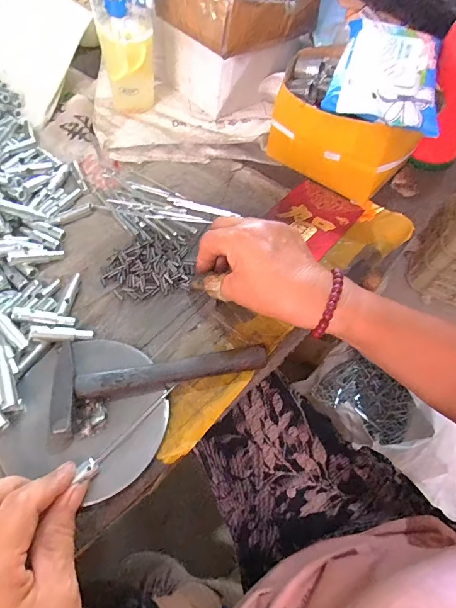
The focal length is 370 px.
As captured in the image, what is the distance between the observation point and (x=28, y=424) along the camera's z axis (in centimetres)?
28.9

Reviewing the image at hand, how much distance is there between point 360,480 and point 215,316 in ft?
0.84

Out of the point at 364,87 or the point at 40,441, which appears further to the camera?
the point at 364,87

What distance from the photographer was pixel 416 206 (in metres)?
0.46

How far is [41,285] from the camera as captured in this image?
0.36m

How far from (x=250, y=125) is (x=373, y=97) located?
0.623 feet

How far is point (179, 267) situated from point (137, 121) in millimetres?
262

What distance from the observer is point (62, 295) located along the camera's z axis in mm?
351

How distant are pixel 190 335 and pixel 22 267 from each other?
0.606 feet

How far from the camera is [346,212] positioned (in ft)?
1.43

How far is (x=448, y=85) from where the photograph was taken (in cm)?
42.5

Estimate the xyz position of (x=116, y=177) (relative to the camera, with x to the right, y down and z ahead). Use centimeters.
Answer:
(-13.7, -15.5, 45.1)

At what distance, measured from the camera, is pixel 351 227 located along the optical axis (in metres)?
0.43

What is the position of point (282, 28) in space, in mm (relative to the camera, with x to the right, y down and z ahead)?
(65, -330, 440)

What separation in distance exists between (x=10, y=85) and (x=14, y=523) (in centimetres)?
57.0

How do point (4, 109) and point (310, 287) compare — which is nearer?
point (310, 287)

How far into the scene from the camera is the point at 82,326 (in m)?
0.34

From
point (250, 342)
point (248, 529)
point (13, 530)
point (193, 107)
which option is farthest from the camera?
point (193, 107)

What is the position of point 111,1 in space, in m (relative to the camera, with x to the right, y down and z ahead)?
(-0.131, -0.340, 0.412)

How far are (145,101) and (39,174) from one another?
0.672 feet

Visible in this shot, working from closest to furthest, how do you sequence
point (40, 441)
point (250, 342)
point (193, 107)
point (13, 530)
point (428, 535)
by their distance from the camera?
point (13, 530)
point (40, 441)
point (250, 342)
point (428, 535)
point (193, 107)

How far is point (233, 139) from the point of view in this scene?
18.54 inches
